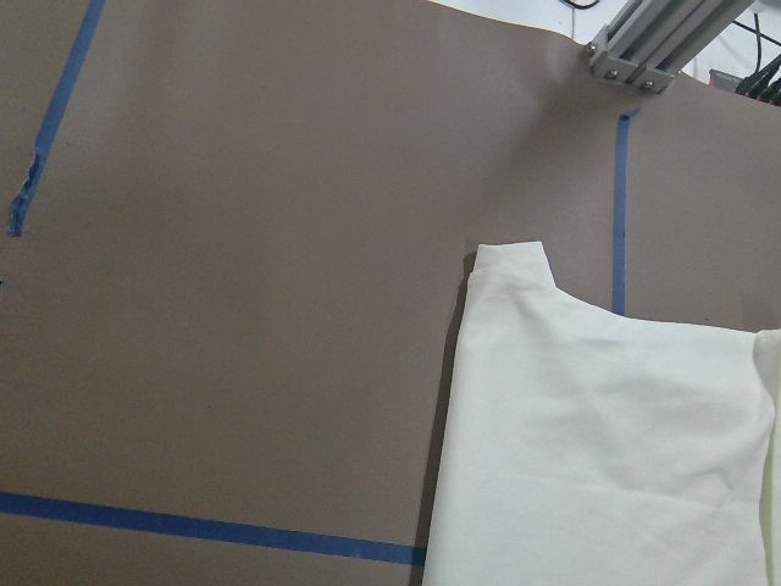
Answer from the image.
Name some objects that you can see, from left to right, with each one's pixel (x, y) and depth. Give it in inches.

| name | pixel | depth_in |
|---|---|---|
| blue tape strip | [10, 503] | 11.6 |
| blue tape strip | [57, 105] | 14.1 |
| white cloth | [585, 444] | 14.7 |
| blue tape strip | [621, 148] | 17.7 |

